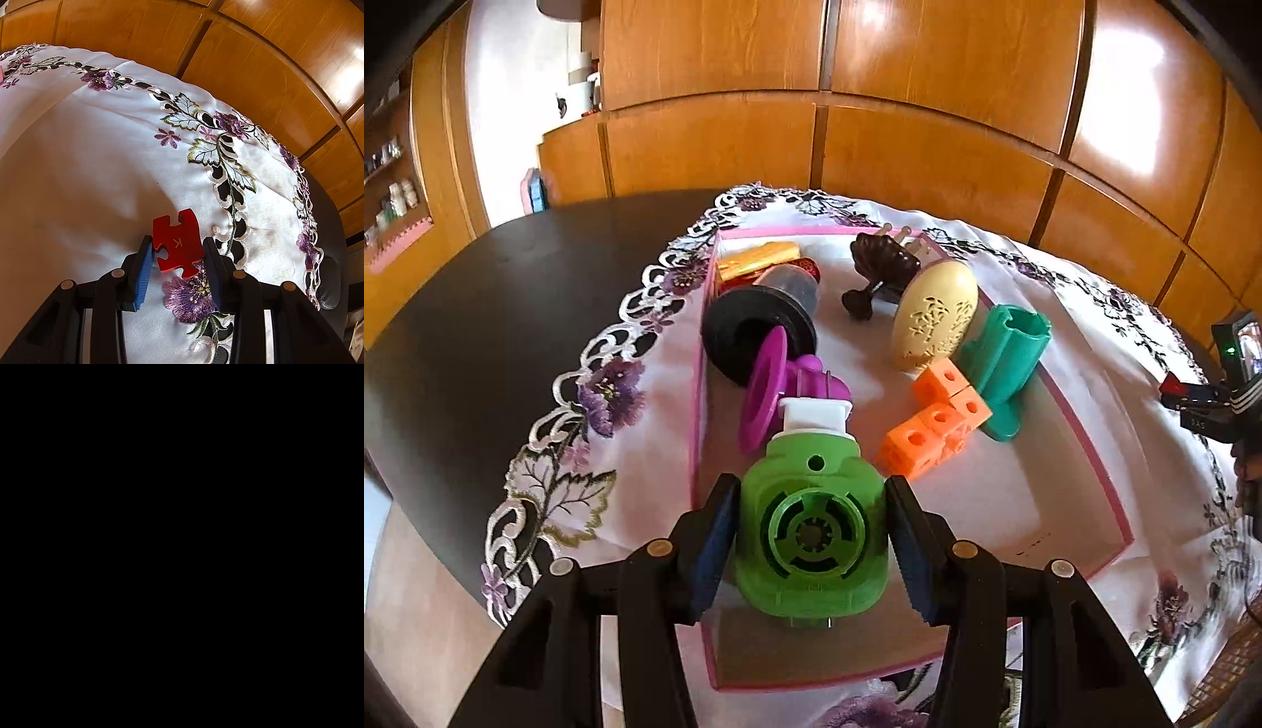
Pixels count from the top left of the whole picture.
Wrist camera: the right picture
camera distance: the dark brown ornament located at (881, 269) less than the pink-rimmed tray located at (1090, 457)? Answer yes or no. no
please estimate depth for the gold tube located at (757, 261) 225 millimetres
If I'm looking through this camera, how far away is the point at (903, 116)? 354 millimetres
How far away from the viewer does the grey cup located at (791, 283) sit? 173 millimetres
Taking depth into account, what's the distance between the pink-rimmed tray located at (1090, 457) and the gold tube located at (757, 261)? 237 millimetres
Give me the depth of the point at (758, 254). 230 millimetres
Need to know the nearer one: the point at (775, 259) or the teal stand located at (1004, 358). the teal stand located at (1004, 358)
